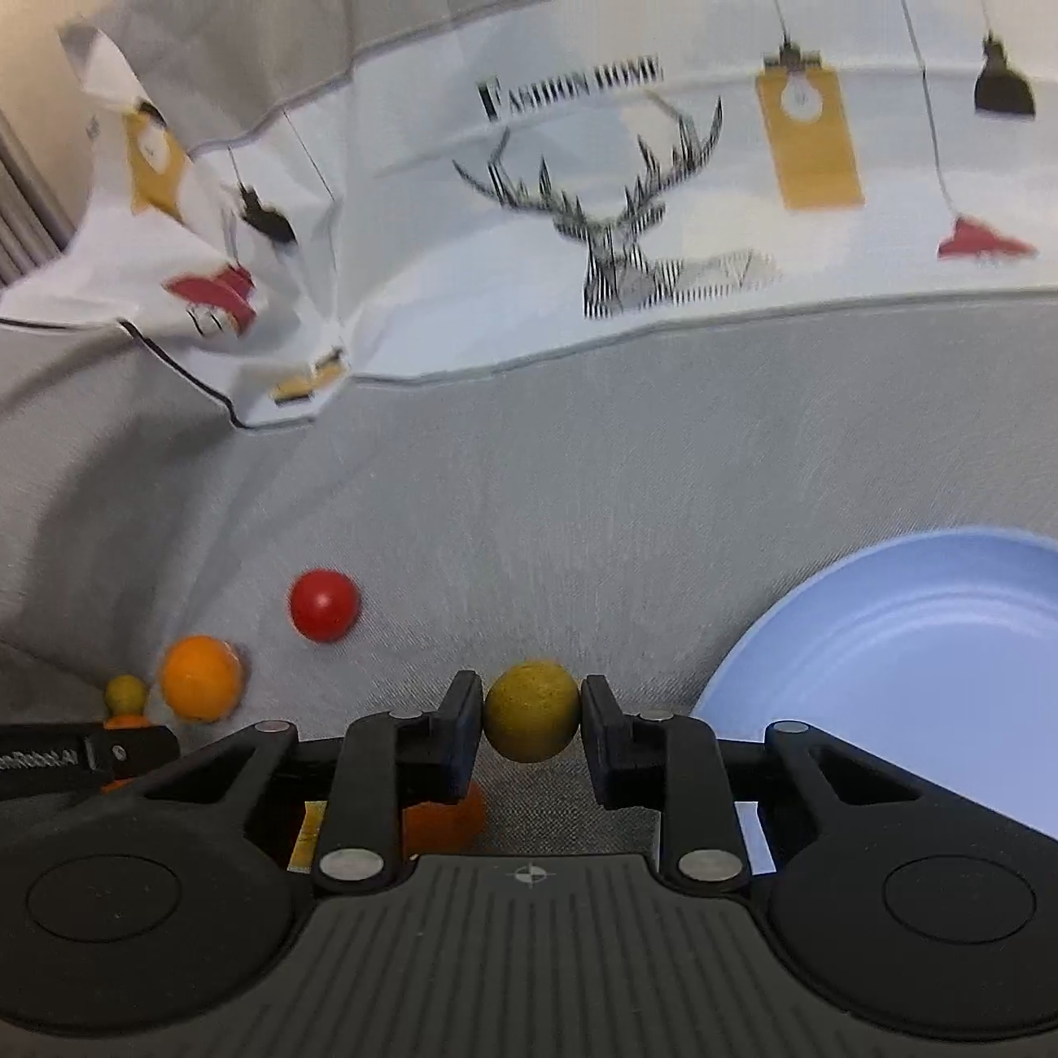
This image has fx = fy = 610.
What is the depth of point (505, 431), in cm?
30.8
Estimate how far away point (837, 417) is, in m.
0.247
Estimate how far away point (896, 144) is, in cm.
30.4
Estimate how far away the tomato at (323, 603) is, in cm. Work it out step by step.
Real size ≈ 3.2 cm
Edge pixels: (319, 642), (328, 569)
Apparent size = √((328 − 319)² + (642 − 569)²) = 74 px
Depth = focal length × real size ÷ apparent size = 610 × 3.2 ÷ 74 = 26.4 cm
